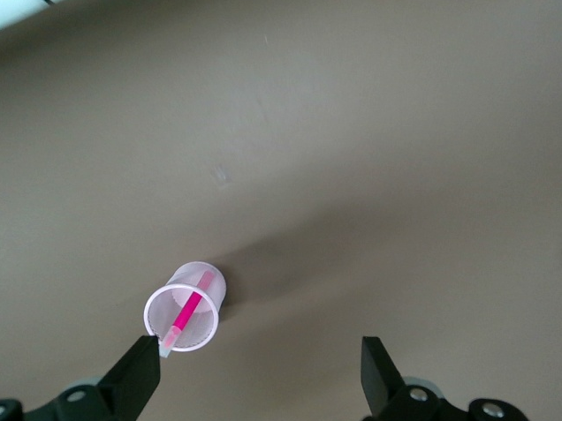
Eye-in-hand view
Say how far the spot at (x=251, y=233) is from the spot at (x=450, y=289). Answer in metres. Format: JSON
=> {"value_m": 0.32}
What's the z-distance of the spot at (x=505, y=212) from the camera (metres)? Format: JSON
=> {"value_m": 0.50}
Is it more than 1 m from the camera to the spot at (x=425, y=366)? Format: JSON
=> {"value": false}
